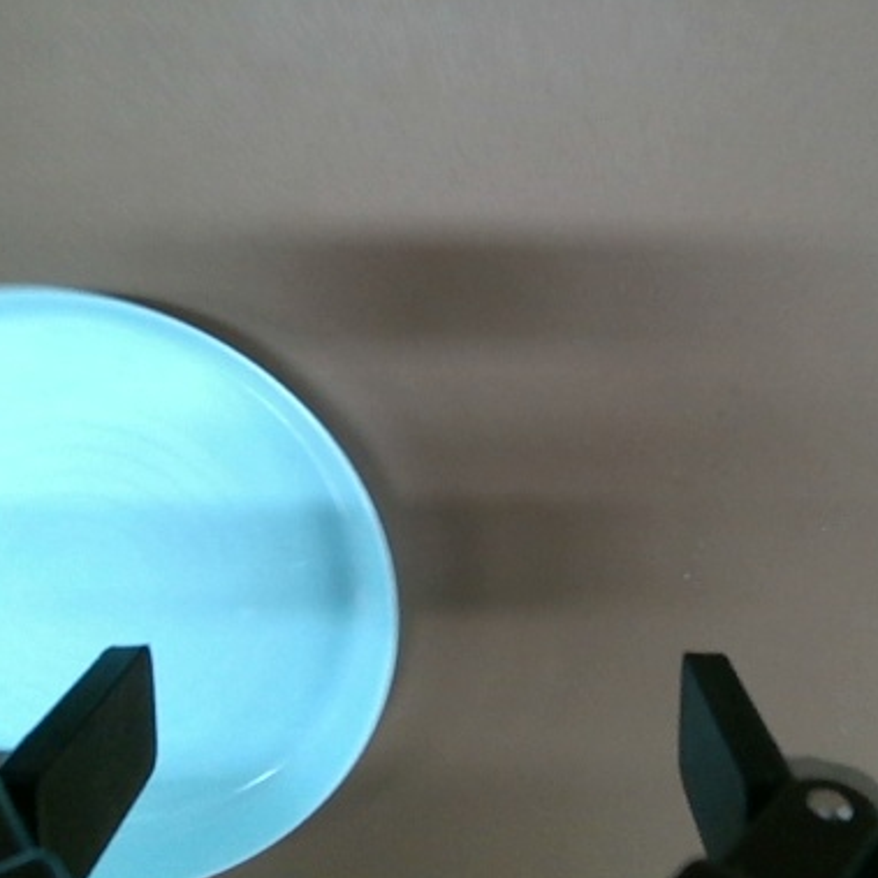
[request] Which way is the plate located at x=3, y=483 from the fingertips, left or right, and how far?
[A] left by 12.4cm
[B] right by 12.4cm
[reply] A
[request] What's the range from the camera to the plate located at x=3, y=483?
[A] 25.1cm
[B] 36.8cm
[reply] A
